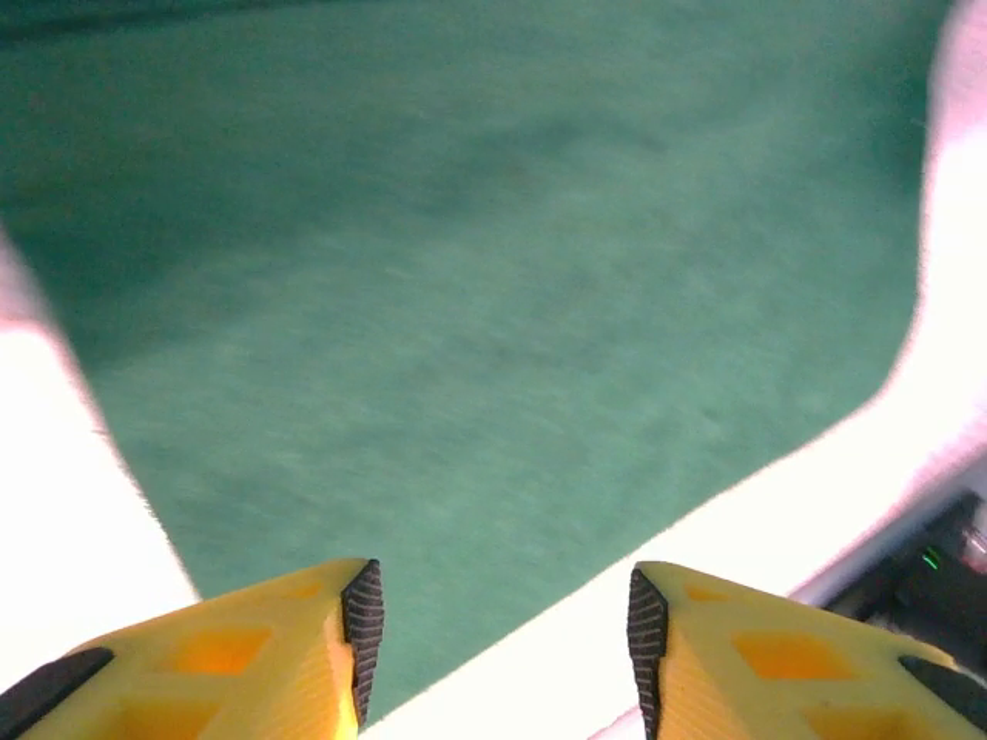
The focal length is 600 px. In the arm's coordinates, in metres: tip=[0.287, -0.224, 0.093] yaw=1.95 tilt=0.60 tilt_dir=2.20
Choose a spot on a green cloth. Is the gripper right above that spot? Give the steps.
Green cloth: pixel (448, 292)
Where the gripper would land: (331, 413)
Offset right in the image ≈ 0.036 m
Offset up in the image ≈ 0.029 m
Image right, in the arm's axes = (cos(yaw), sin(yaw)) = (cos(1.95), sin(1.95)) = (-0.370, 0.929)
Image up, in the arm's axes = (-sin(yaw), cos(yaw)) = (-0.929, -0.370)
Move = offset right × image right + offset up × image up = 0.036 × (-0.370, 0.929) + 0.029 × (-0.929, -0.370) = (-0.040, 0.023) m
Target = tip + move = (0.287, -0.224) + (-0.040, 0.023) = (0.247, -0.201) m
Distance to move = √((-0.040)² + 0.023²) = 0.046 m
Lined up (within 0.02 m)? 0.046 ≥ 0.02, so no
